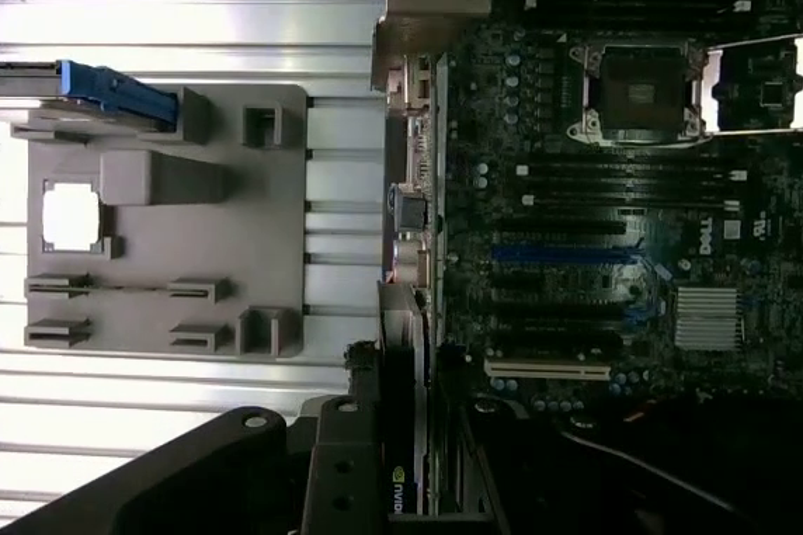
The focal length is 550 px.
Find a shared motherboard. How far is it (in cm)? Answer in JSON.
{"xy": [633, 229], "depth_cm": 39.2}
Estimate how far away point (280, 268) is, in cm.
42.1
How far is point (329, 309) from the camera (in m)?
0.424
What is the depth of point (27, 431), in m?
0.445
